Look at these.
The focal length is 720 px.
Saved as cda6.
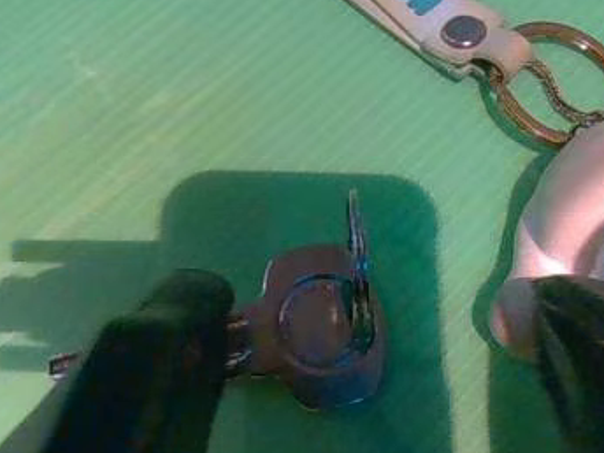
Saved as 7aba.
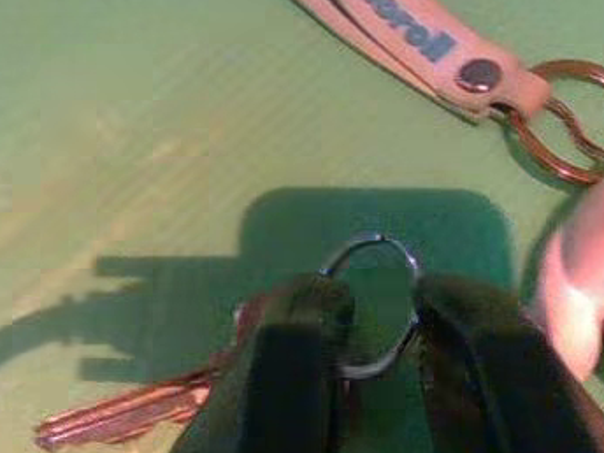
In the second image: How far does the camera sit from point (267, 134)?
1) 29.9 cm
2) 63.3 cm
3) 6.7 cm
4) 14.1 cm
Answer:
4
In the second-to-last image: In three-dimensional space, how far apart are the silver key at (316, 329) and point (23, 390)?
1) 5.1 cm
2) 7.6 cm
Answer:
1
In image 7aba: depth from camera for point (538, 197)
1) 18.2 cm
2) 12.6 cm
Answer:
2
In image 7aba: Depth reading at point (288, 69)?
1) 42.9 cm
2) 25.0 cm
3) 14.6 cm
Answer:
3
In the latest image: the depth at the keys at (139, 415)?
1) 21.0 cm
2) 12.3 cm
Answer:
2
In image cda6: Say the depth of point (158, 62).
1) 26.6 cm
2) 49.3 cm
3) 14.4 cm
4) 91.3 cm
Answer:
3
